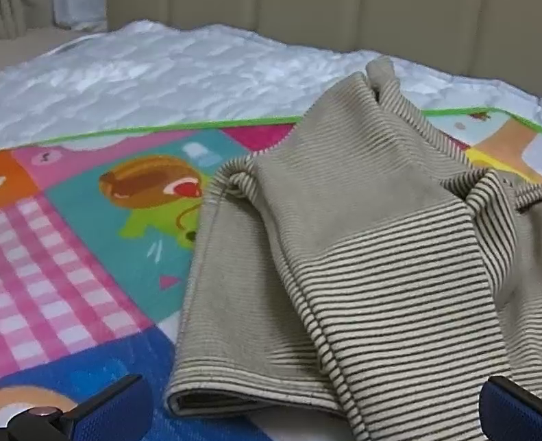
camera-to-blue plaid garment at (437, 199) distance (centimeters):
No blue plaid garment visible.
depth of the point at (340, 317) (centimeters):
22.5
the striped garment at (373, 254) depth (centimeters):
24.2
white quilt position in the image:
(106, 91)
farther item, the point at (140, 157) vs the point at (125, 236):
point at (140, 157)
